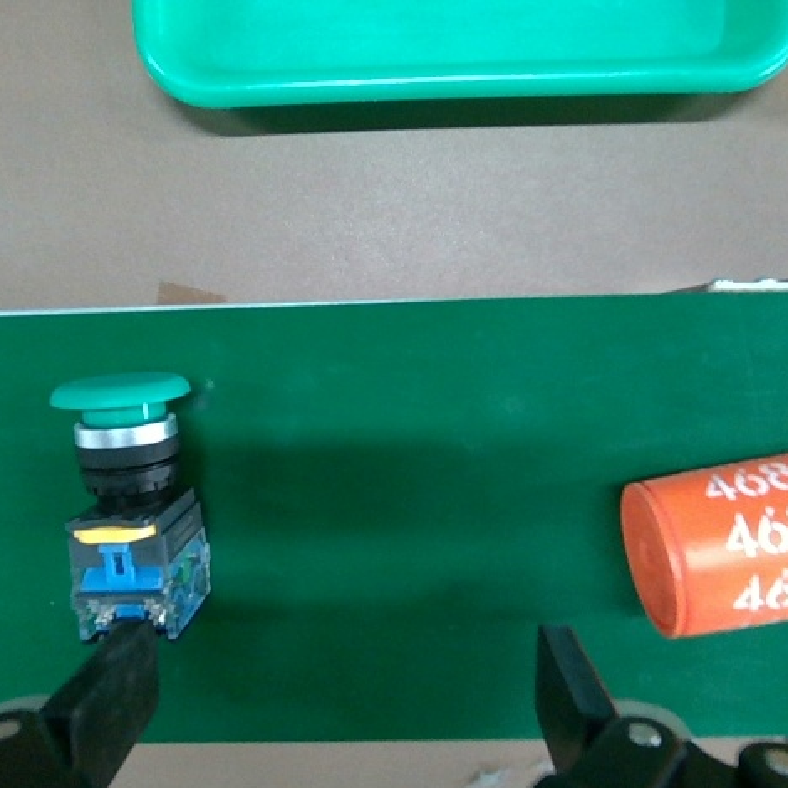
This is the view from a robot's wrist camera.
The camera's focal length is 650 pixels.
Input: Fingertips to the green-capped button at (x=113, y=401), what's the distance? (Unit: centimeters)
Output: 9.5 cm
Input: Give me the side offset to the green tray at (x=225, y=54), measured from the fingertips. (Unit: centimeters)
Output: left: 5.8 cm
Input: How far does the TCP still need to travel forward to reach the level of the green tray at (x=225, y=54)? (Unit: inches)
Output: 4.9 in
